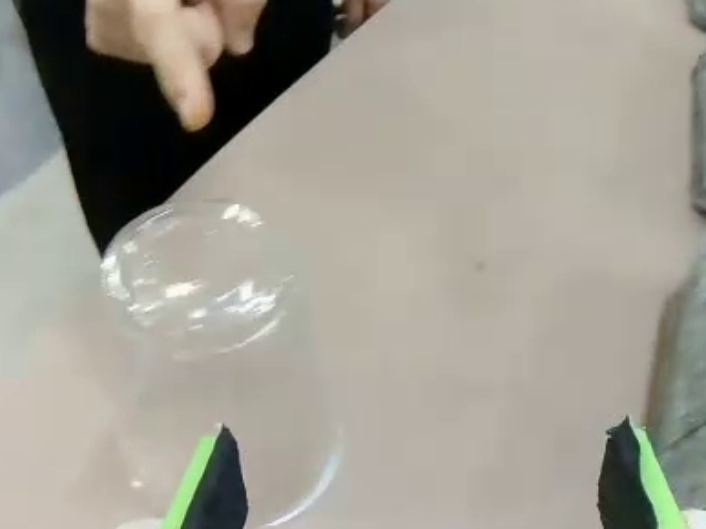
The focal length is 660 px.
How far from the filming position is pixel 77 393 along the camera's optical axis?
0.273 m

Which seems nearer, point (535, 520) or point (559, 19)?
point (535, 520)

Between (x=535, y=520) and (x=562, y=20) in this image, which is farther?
(x=562, y=20)

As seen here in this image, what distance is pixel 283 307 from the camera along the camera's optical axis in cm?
18.3

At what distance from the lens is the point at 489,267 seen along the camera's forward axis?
345mm

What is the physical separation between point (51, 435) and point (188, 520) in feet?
0.603

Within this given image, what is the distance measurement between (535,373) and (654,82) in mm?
343

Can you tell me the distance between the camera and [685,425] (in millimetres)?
241

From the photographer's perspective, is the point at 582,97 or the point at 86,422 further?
the point at 582,97

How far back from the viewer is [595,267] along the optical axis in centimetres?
35.2

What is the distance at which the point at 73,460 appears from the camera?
251 millimetres

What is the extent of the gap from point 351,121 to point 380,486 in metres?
0.250

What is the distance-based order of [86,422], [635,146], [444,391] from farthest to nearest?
[635,146] > [444,391] > [86,422]

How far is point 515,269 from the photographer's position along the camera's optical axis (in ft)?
1.133

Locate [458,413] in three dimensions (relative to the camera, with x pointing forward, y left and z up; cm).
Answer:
(28.2, -4.6, -6.5)

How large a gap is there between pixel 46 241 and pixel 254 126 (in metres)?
1.278

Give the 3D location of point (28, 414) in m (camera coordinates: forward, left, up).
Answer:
(0.262, 0.143, -0.065)

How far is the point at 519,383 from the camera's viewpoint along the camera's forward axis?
0.969ft

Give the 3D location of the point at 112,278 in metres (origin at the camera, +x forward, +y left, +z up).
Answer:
(0.180, 0.068, -0.004)

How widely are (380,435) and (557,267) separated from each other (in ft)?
0.474

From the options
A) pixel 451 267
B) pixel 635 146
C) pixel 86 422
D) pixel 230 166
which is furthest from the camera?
pixel 635 146

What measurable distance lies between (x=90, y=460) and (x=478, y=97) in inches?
13.87

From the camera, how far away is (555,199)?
0.388m
